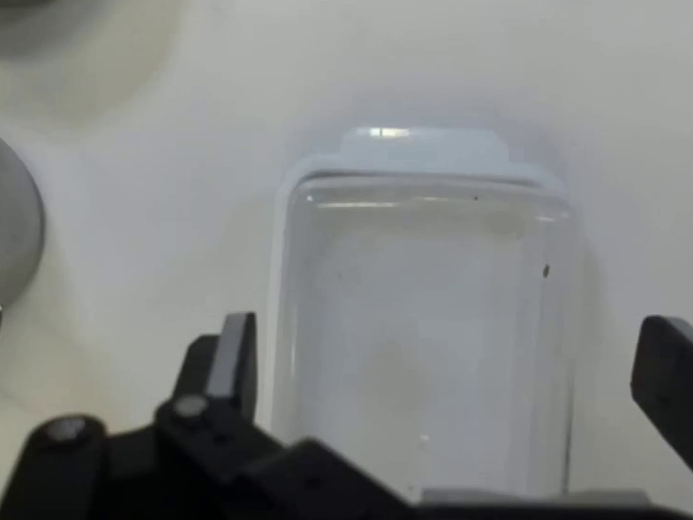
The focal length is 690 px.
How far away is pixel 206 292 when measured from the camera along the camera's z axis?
0.26 metres

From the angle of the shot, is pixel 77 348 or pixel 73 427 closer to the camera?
pixel 73 427

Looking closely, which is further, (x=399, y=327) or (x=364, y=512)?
(x=399, y=327)

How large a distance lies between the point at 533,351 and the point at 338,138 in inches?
4.09

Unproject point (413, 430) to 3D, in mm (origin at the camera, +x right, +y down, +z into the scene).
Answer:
(24, 62, 254)

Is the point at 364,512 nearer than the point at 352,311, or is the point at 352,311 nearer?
the point at 364,512

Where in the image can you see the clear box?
(416, 298)

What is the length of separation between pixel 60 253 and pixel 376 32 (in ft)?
0.48

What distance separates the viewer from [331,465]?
9.5 centimetres

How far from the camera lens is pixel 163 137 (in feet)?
0.85

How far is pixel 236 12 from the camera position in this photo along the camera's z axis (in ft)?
0.84

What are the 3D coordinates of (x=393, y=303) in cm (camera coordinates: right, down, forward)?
(1.7, 1.6, 25.3)

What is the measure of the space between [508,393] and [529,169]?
8.0cm

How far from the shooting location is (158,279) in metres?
0.26

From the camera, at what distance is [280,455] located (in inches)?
3.87

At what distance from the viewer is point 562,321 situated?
9.84 inches

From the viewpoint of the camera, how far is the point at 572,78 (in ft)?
0.81

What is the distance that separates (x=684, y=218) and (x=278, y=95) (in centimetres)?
15.0
